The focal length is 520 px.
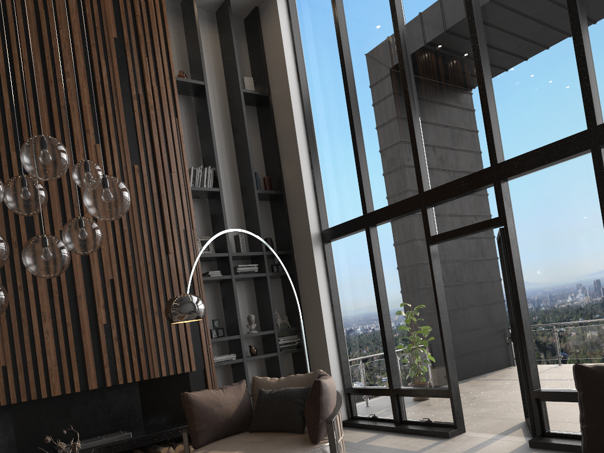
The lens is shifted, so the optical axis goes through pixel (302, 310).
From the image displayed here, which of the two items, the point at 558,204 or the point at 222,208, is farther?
the point at 222,208

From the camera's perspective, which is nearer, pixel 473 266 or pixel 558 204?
pixel 558 204

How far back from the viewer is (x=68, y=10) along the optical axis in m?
5.42

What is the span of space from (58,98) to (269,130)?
2.75 metres

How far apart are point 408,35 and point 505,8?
3.72ft

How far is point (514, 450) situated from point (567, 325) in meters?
1.16

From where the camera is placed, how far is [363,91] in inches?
237

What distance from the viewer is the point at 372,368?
6.34 meters

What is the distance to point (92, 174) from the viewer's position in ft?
9.52

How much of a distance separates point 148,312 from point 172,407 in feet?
3.66

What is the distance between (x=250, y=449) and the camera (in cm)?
411

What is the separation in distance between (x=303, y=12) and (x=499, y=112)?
343cm

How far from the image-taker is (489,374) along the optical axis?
9.26 metres

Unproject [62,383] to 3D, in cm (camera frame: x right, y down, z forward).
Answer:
(-232, 71, 499)

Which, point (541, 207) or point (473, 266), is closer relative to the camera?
point (541, 207)

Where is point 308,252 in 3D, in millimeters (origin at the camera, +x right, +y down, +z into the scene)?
(81, -752, 6716)

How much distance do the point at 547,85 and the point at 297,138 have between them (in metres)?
3.19

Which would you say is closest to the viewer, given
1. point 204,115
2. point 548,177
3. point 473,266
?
point 548,177

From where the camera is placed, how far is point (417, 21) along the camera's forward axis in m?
5.31

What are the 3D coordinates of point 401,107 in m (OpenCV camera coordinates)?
(1.07, -2.19, 5.58)

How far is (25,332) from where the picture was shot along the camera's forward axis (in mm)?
4847

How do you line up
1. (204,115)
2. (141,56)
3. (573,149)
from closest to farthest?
(573,149) → (141,56) → (204,115)

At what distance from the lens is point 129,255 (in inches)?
216
